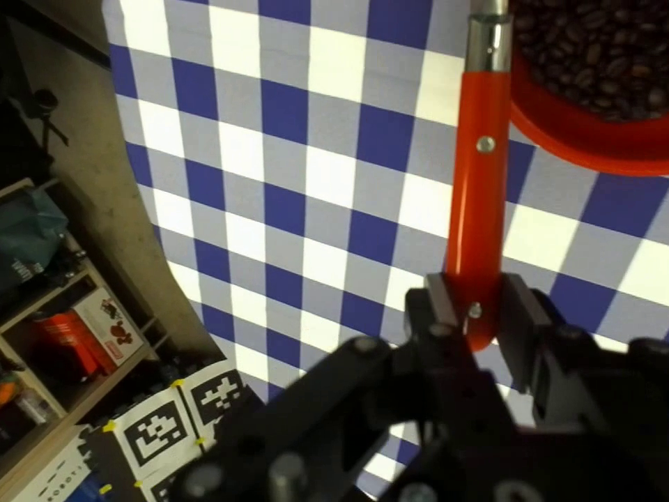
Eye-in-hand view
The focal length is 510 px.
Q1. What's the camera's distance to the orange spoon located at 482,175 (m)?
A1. 0.151 m

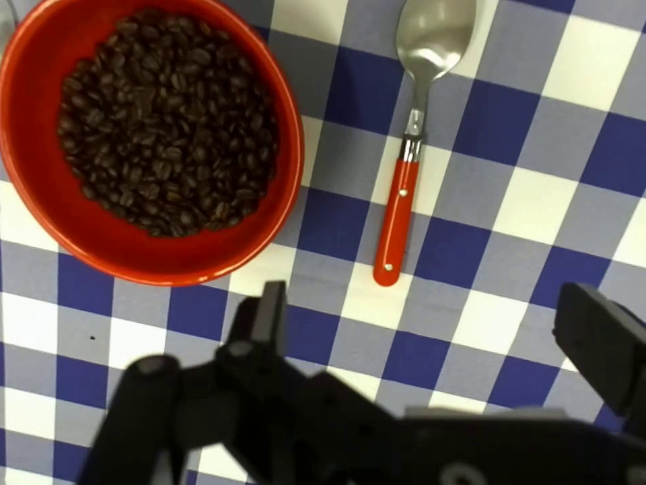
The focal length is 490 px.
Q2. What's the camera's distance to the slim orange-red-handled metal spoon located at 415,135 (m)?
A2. 0.294 m

